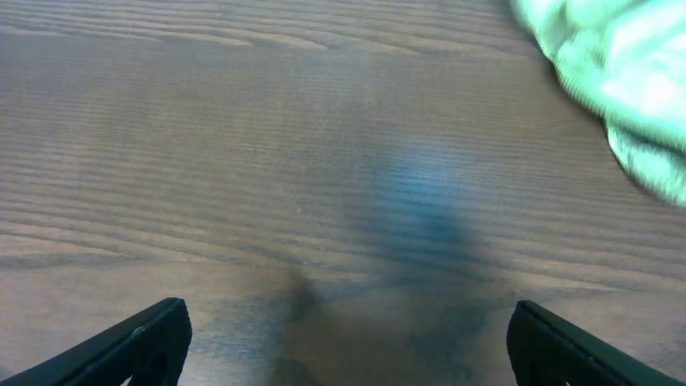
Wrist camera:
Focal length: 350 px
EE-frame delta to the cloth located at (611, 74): right: 19.4 centimetres, up: 4.0 centimetres, forward: 19.4 centimetres
